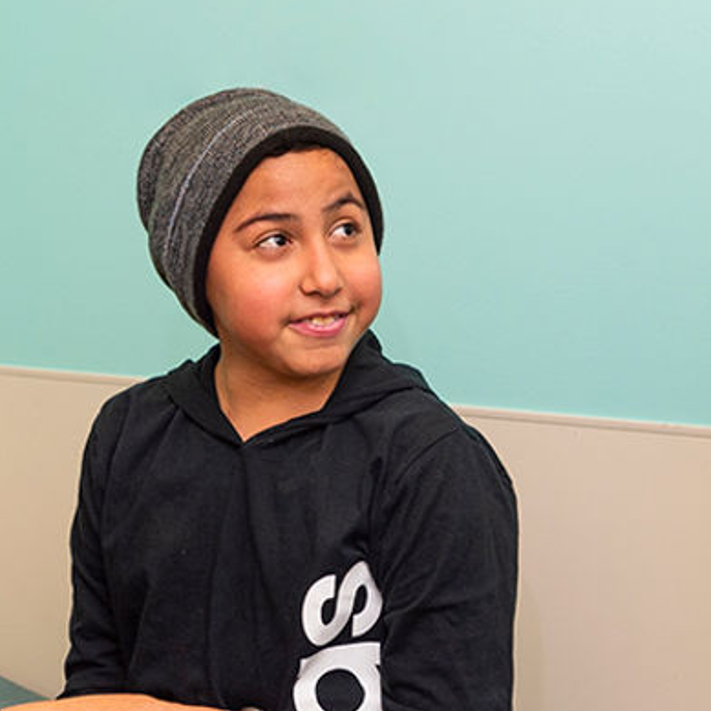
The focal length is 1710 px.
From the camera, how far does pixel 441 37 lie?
2278 mm

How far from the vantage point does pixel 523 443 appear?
88.1 inches

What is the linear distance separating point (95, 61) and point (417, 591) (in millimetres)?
1310

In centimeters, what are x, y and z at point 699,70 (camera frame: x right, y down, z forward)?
(42, -35, 208)

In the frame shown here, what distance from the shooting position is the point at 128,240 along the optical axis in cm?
260

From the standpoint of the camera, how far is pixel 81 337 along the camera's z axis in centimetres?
265

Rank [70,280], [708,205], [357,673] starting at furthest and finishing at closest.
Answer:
[70,280] > [708,205] > [357,673]

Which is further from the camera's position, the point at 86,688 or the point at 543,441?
the point at 543,441

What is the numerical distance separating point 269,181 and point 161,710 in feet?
1.67

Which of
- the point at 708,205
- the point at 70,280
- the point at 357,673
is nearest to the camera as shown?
the point at 357,673

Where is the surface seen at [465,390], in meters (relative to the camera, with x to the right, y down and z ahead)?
(0.15, 0.05, 2.30)

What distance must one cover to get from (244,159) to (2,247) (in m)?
1.19

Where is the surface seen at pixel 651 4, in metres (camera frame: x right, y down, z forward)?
(0.36, -0.43, 2.10)

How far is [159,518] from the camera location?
1.72m

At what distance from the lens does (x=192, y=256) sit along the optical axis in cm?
167

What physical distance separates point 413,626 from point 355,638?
7 centimetres

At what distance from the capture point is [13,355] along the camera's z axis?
2.75 m

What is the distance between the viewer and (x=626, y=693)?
2177 mm

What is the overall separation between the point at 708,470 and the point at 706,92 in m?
0.46

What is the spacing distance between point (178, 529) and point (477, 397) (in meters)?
0.69

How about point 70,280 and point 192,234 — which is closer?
point 192,234

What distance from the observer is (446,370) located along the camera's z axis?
2311mm

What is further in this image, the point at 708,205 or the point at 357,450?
the point at 708,205
